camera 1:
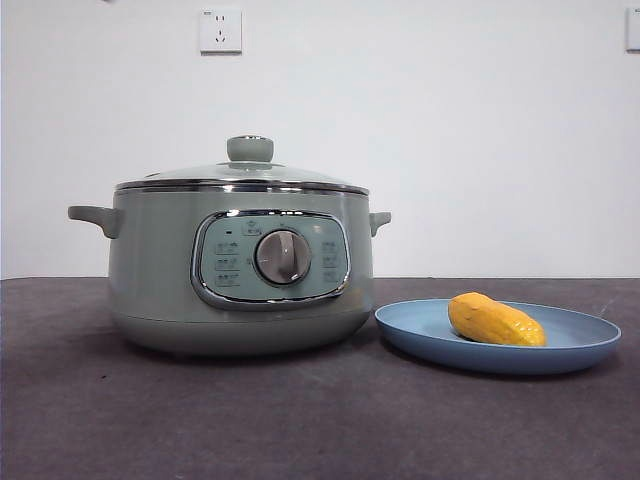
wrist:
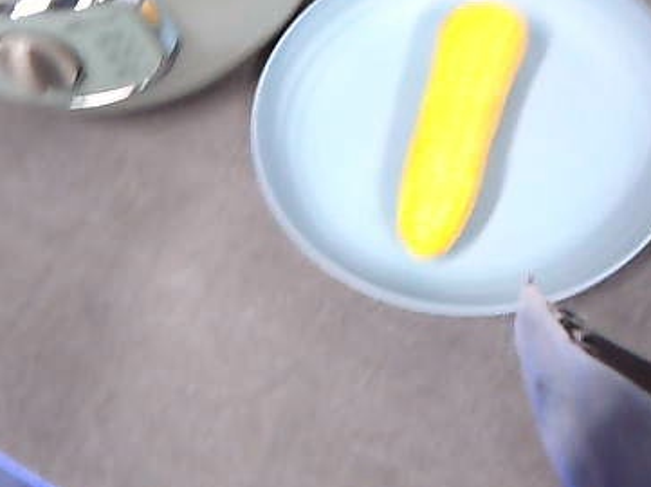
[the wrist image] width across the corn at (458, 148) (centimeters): 3.6
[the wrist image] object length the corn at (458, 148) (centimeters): 12.8
